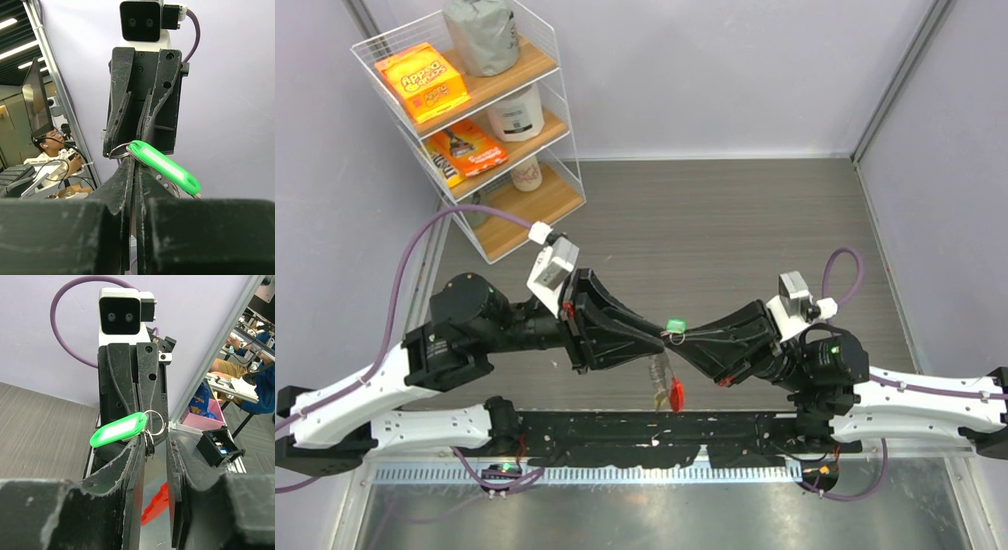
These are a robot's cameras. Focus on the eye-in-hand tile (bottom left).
Q1. Is the gripper pointing at the green-headed key near (119, 430) tightly enough, meaning within 50 millimetres? Reply YES or NO.
A1. YES

Q2. What is the projected distance from the fingertips to the green-headed key near (119, 430) along the approach direction (millimetres)? Tell me briefly.
A2. About 11 millimetres.

